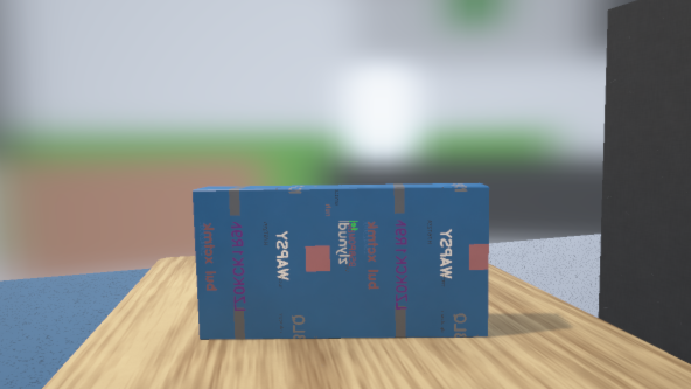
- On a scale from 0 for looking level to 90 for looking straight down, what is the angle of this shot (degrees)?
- 5 deg.
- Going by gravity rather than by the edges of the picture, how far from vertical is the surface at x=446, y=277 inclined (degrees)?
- 0 deg.
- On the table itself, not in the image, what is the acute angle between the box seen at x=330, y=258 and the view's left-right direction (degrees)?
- 4 deg.
